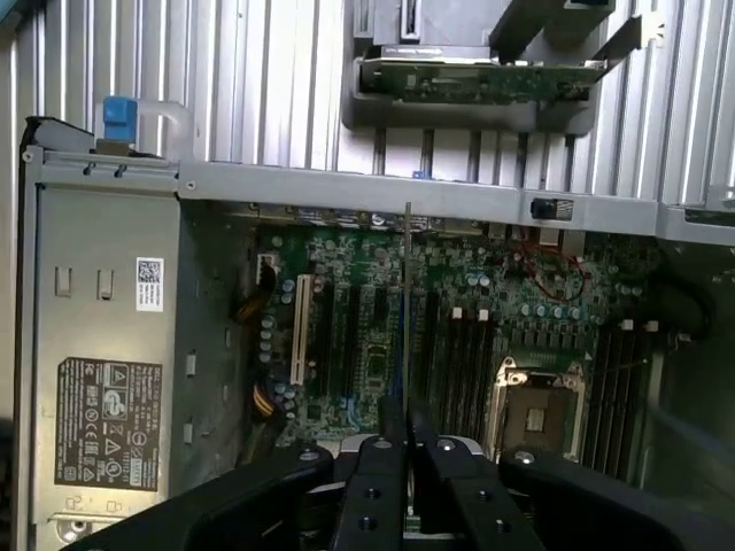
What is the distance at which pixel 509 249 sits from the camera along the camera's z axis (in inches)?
14.23

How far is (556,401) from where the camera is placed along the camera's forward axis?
1.227 ft

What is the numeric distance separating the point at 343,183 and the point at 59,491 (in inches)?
8.18

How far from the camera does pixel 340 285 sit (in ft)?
1.19

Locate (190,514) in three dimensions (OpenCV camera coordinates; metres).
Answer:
(-0.031, 0.041, 0.079)

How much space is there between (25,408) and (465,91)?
1.085ft

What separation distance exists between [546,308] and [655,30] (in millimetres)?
201

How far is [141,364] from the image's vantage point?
8.62 inches

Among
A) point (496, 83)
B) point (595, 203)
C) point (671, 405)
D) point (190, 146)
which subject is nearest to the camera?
point (595, 203)

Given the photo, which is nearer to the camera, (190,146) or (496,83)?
(190,146)

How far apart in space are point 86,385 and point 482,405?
11.16 inches

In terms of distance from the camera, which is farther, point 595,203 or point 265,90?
point 265,90

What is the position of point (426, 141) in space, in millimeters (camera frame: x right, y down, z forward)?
(50, -116, 376)

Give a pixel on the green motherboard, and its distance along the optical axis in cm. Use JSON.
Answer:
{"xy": [379, 333], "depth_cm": 36.7}

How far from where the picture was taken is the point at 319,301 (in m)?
0.36

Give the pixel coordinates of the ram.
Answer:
[405, 309]

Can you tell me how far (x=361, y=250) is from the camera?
0.36m

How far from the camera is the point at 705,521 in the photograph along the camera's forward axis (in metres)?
0.08

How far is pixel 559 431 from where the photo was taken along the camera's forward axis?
1.234 feet
